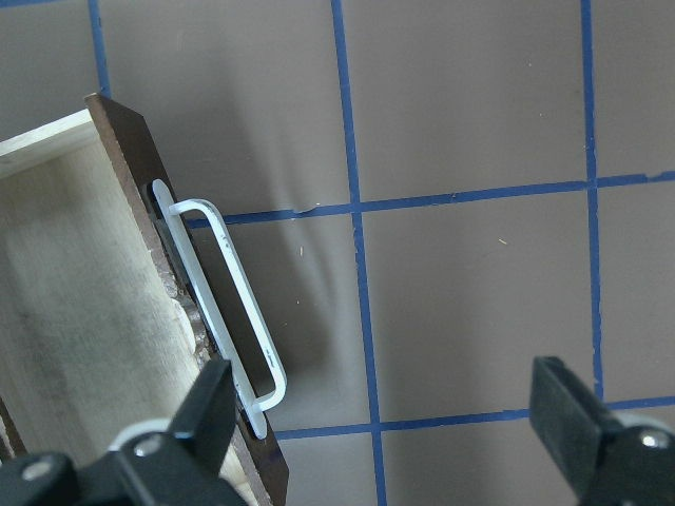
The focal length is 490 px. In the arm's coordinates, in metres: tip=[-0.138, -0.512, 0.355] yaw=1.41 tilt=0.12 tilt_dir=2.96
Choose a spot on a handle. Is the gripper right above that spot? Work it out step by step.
Handle: at (254, 405)
Where the gripper would land: (365, 258)
Error right in the picture ≈ -0.085 m
Error up in the picture ≈ -0.091 m
Picture right, in the arm's axes = (cos(yaw), sin(yaw)) = (cos(1.41), sin(1.41)) = (0.160, 0.987)
Picture up, in the arm's axes = (-sin(yaw), cos(yaw)) = (-0.987, 0.160)
Move = error right × picture right + error up × picture up = -0.085 × (0.160, 0.987) + (-0.091) × (-0.987, 0.160) = (0.076, -0.098) m
Goal = tip + move = (-0.138, -0.512) + (0.076, -0.098) = (-0.062, -0.610) m
Distance to move = √(0.076² + (-0.098)²) = 0.124 m
Lined up (within 0.02 m)? 0.124 ≥ 0.02, so no
